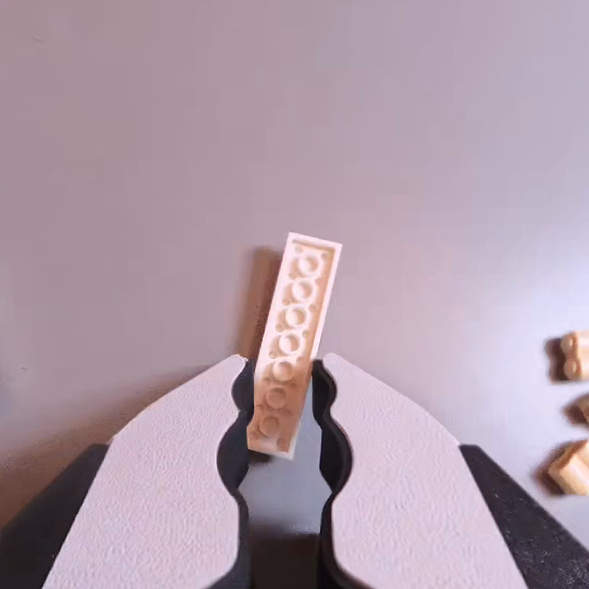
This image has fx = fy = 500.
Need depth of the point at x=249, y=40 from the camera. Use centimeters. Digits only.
18.4
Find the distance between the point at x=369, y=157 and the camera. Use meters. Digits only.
0.177
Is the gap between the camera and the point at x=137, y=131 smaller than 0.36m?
Yes
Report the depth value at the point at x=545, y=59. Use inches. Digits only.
7.9
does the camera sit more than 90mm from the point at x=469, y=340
Yes
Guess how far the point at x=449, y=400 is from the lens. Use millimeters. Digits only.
155
